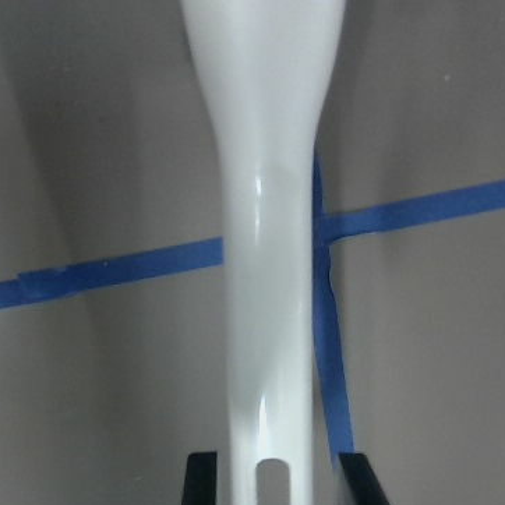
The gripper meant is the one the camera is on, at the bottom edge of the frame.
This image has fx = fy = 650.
### In a straight line, how far is the white brush handle near (264, 52) from the fingertips, in centimetres? Reply in plain English.
About 10.0 centimetres straight-line.

